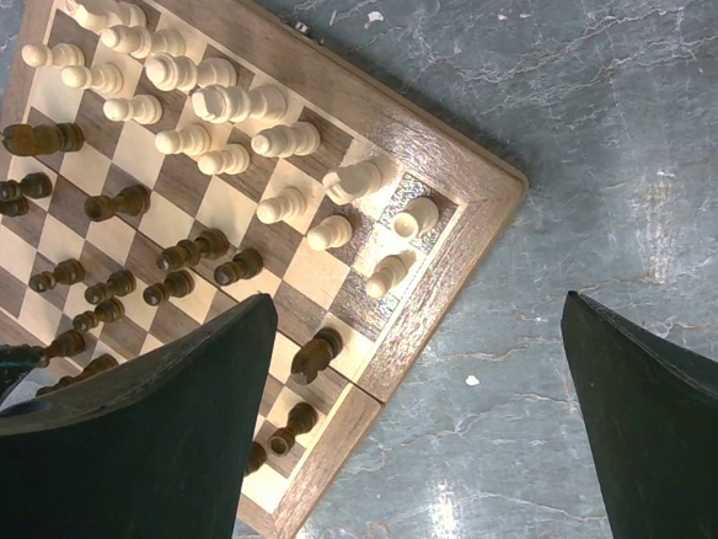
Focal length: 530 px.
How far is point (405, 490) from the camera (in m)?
0.337
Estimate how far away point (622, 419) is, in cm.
10.7
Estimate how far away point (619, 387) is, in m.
0.108
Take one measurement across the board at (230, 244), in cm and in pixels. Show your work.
Physical span: about 28.7 cm
Endpoints: (5, 93), (410, 366)
Apparent span = sqrt((410 - 5)^2 + (366 - 93)^2) = 488 px
